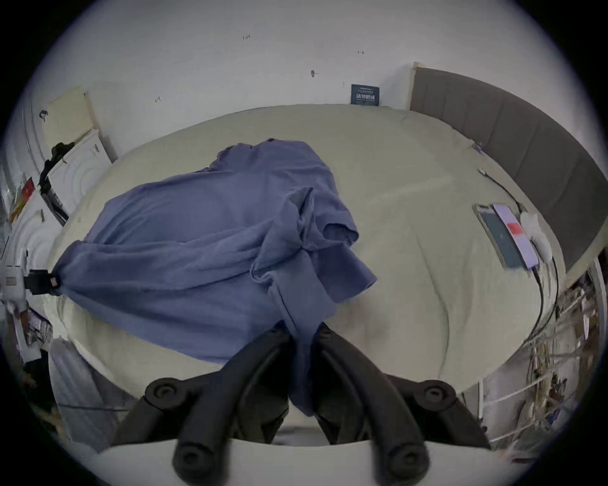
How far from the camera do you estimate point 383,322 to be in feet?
0.484

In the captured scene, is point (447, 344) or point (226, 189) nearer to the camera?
point (447, 344)

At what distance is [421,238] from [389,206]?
6.6 centimetres

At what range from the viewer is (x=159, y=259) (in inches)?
6.53

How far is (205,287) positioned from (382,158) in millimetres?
371

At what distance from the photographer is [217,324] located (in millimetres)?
137

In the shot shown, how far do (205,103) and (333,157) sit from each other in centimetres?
101.4

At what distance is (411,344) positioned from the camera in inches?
5.20

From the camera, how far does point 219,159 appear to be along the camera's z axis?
1.075 feet

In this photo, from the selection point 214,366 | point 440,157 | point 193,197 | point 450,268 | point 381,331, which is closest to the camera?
point 214,366

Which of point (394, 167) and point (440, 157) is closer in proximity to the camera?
point (394, 167)

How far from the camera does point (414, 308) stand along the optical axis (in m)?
0.151

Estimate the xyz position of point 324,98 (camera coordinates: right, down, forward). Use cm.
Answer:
(11.6, -83.0, 81.0)

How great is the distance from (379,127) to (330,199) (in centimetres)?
41.1

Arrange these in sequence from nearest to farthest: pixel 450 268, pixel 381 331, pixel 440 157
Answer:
pixel 381 331 → pixel 450 268 → pixel 440 157

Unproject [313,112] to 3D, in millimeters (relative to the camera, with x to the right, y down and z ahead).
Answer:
(38, -524, 594)

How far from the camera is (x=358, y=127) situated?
1.422 feet

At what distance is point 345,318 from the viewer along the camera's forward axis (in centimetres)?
15.4

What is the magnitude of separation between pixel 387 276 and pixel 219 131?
0.680m

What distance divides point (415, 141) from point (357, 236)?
0.401m

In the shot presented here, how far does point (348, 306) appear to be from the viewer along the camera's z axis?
0.528 feet

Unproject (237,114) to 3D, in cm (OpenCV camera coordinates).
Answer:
(-34.8, -67.1, 74.0)

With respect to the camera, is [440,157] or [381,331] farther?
[440,157]
